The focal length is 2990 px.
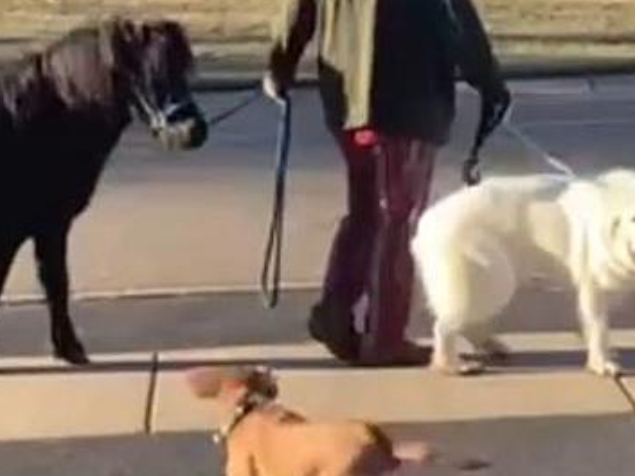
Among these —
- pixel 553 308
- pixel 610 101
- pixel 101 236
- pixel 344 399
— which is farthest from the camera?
pixel 610 101

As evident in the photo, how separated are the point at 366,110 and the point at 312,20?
479 mm

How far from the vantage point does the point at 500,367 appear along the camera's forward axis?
1133cm

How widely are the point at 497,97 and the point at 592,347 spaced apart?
102 centimetres

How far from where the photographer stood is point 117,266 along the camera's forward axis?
1415 centimetres

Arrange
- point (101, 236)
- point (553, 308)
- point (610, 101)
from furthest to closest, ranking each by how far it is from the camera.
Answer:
1. point (610, 101)
2. point (101, 236)
3. point (553, 308)

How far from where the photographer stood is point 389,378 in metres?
11.2

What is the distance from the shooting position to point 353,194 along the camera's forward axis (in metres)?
11.5

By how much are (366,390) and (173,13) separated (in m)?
17.7

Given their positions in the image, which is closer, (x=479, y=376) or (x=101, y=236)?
(x=479, y=376)

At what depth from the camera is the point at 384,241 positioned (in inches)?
448

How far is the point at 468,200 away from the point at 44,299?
2.71 metres

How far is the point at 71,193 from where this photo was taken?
1129 centimetres

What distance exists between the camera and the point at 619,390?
10808 mm

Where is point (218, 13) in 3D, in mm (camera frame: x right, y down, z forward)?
(-931, -2120, 28295)

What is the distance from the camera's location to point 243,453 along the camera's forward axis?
820cm

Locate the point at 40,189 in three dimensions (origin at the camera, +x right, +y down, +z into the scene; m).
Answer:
(-1.03, -0.18, 11.25)

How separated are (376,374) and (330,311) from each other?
394mm

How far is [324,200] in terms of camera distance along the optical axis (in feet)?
53.5

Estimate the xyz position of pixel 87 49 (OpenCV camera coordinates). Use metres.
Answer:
(-0.85, -0.70, 11.09)

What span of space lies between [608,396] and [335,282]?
50.4 inches

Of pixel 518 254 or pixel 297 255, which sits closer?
pixel 518 254
